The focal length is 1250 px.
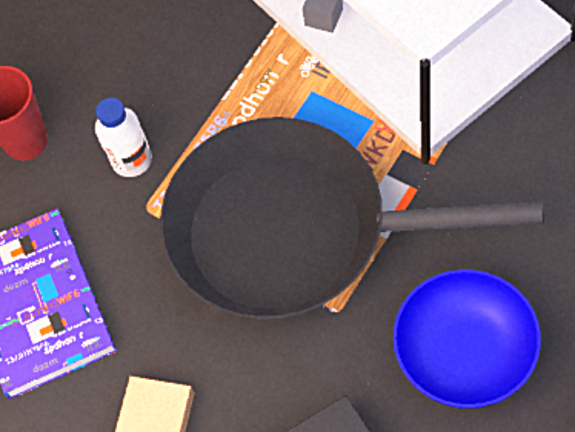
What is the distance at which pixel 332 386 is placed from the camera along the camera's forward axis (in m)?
1.292

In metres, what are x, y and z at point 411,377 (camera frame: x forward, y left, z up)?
(1.255, -0.125, -0.162)

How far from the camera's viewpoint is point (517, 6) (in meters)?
1.450

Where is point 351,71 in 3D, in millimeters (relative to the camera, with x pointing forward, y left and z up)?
(1435, -73, 166)

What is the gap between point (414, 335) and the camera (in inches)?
50.93

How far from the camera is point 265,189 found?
1.395 metres

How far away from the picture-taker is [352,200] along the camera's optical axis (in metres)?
1.378

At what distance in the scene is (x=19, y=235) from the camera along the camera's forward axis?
1.385m

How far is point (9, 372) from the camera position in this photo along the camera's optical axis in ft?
4.313

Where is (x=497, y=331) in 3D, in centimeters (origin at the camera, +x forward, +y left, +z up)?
(129.6, -21.8, -12.0)

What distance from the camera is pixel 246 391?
1.300 meters

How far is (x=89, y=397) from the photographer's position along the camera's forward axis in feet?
4.312
